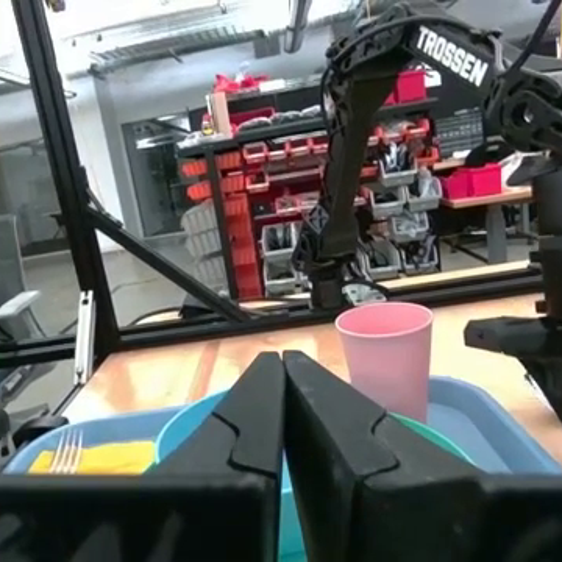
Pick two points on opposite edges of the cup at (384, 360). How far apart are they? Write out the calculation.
True span ≈ 6.9 cm
Endpoints: (345, 358), (430, 363)
Span in pixels = √((430 − 345)² + (363 − 358)²) = 85 px
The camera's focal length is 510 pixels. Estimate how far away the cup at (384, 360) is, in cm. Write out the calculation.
Depth = focal length × true span / span in pixels = 510 × 6.9 / 85 = 41.4 cm
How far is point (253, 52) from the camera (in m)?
4.887
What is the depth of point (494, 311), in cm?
69.8
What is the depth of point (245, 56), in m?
4.891
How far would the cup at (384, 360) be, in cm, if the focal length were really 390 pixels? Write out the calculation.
Depth = focal length × true span / span in pixels = 390 × 6.9 / 85 = 31.7 cm
